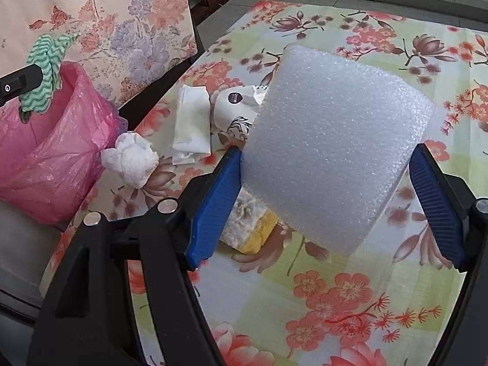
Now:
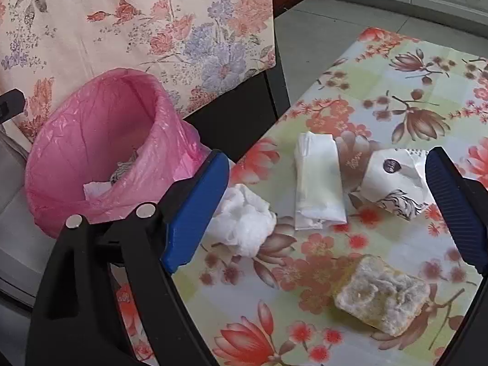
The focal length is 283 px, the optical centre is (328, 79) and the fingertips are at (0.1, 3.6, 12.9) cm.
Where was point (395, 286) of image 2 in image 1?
[236, 200]
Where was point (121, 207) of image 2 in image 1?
[50, 158]
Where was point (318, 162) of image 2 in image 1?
[190, 107]
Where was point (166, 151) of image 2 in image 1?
[82, 113]
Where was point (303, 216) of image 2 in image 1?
[175, 150]
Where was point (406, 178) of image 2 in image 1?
[247, 107]
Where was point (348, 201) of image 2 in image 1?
[216, 139]
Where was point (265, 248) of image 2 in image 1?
[152, 183]
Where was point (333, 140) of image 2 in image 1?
[207, 91]
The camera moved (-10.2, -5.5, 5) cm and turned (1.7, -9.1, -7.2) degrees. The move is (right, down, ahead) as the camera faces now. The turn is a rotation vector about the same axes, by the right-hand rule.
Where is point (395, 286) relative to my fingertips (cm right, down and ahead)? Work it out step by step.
In image 1: (236, 200)
Lens distortion: too large to triangulate
Depth ≈ 16.1 cm
Right of the camera ≈ 4.9 cm
Down from the camera ≈ 15.0 cm
Offset = (right, down, depth) - fingertips = (4.9, 15.0, 16.1) - (0.1, 3.6, 12.9) = (4.8, 11.4, 3.2) cm
Between the fingers? no
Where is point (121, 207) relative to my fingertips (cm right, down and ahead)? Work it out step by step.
In image 1: (50, 158)
Lens distortion: too large to triangulate
Depth ≈ 17.3 cm
Right of the camera ≈ -17.6 cm
Down from the camera ≈ 10.8 cm
Offset = (right, down, depth) - fingertips = (-17.6, 10.8, 17.3) - (0.1, 3.6, 12.9) = (-17.7, 7.2, 4.4) cm
Between the fingers? no
